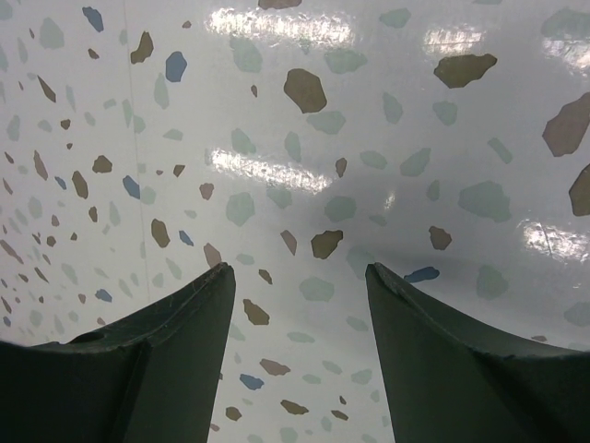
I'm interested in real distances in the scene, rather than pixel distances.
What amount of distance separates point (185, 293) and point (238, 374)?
0.511ft

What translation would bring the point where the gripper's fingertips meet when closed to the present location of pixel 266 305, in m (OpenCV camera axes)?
(-0.019, 0.027, 0.058)

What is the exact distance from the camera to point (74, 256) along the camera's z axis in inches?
10.79

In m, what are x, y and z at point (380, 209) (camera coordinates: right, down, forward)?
(0.034, -0.008, 0.158)

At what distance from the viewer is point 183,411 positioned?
0.09 m

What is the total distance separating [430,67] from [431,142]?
0.089 ft

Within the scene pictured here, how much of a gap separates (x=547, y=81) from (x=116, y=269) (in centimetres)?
26.7

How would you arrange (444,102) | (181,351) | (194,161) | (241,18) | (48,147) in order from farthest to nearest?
(48,147) → (194,161) → (241,18) → (444,102) → (181,351)

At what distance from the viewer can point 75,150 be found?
9.09 inches

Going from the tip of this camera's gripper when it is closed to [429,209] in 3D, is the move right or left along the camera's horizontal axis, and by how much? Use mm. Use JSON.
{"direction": "right", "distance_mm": 54}

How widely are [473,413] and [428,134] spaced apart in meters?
0.10

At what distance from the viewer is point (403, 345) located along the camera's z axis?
0.10 meters

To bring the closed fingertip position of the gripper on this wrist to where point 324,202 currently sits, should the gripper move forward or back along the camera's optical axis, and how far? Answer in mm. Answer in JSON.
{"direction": "forward", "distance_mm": 20}

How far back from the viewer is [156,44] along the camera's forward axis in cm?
17.7

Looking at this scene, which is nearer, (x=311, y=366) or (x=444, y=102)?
(x=444, y=102)

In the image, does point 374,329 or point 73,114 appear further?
point 73,114

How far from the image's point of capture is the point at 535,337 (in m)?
0.15

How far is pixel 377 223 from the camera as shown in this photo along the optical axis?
16.1cm

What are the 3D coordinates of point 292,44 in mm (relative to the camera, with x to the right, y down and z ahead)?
(-4, -75, 149)

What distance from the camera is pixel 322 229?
0.571ft

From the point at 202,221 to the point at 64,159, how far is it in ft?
0.38

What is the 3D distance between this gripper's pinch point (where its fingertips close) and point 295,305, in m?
0.06

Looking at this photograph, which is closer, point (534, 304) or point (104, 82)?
point (534, 304)

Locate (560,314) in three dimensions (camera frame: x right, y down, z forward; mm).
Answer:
(102, 34, 142)

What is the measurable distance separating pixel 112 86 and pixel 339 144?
0.444 ft

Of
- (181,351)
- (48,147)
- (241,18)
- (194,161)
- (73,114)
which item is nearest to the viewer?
(181,351)

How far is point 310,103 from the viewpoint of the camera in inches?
6.10
